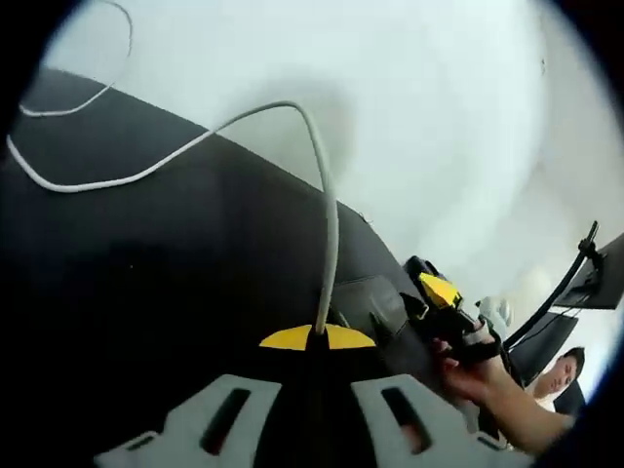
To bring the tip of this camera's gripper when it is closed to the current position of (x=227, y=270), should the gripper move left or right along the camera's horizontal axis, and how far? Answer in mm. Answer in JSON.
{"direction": "left", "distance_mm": 54}

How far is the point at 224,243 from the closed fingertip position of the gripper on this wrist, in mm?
78

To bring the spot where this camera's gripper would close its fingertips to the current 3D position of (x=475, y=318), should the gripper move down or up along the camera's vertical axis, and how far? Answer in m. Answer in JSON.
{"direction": "down", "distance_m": 0.054}

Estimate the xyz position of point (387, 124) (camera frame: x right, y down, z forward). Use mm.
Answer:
(152, -234, 375)

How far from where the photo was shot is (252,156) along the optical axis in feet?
1.019

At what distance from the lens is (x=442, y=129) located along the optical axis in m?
0.426

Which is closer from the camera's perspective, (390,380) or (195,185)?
(390,380)

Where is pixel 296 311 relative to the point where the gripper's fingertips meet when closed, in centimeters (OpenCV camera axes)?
(-1.1, 0.4, 1.6)

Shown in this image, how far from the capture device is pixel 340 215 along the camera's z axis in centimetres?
40.2

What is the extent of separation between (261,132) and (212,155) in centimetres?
12.4

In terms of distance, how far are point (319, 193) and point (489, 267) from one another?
2047mm

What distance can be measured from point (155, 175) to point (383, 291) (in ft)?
0.931

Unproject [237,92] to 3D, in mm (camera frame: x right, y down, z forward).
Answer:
(-118, -215, 242)

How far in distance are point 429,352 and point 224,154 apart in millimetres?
407

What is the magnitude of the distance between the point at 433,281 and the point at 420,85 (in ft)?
1.314

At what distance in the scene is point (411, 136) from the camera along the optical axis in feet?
1.376

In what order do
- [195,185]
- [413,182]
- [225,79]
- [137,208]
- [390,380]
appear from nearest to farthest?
[390,380] → [137,208] → [195,185] → [225,79] → [413,182]

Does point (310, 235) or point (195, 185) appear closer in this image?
point (195, 185)

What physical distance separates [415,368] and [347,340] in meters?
0.167

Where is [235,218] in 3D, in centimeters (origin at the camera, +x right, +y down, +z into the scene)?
(-6.9, -1.4, 16.8)

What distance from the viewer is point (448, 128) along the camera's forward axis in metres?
0.430

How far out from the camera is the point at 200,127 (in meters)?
0.250

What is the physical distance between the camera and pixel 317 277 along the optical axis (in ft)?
0.637

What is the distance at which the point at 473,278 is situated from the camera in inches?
63.60

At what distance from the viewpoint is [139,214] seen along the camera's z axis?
9.4 cm

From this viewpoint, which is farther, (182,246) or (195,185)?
(195,185)

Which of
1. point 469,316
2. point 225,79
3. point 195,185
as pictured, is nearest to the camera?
point 195,185
